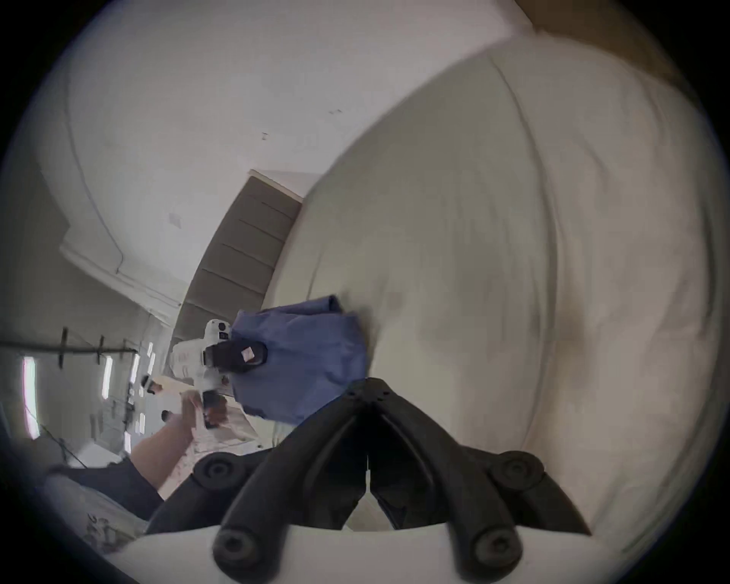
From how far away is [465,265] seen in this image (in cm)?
21.7

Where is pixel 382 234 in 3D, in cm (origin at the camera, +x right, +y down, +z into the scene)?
(3.1, -10.1, 36.3)

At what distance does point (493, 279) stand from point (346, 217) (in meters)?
0.407

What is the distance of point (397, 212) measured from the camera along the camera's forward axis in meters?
0.352

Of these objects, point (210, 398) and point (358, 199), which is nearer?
point (210, 398)

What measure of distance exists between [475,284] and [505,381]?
0.098m

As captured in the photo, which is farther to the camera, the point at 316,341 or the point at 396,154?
the point at 396,154

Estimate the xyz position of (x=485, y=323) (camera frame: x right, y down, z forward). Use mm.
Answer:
(112, 29, 179)

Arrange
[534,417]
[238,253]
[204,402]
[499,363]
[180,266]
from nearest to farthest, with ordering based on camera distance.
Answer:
[534,417]
[499,363]
[204,402]
[238,253]
[180,266]

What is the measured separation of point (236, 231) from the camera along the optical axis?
2.997ft

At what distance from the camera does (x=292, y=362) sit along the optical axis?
11.78 inches

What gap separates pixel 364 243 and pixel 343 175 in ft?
1.532

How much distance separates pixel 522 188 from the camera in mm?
182

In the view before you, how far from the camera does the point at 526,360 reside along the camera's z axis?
0.138 m

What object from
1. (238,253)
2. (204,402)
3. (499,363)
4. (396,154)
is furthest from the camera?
(238,253)

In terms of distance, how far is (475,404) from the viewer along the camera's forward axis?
156 mm

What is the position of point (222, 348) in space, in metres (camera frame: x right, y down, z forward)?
(-0.225, 0.089, 0.288)

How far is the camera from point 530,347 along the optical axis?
139 millimetres

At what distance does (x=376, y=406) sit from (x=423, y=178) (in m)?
0.360

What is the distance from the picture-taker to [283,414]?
29.2cm

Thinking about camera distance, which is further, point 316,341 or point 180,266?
point 180,266

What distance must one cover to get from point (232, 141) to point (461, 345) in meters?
1.361

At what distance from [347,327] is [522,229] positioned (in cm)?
24.3
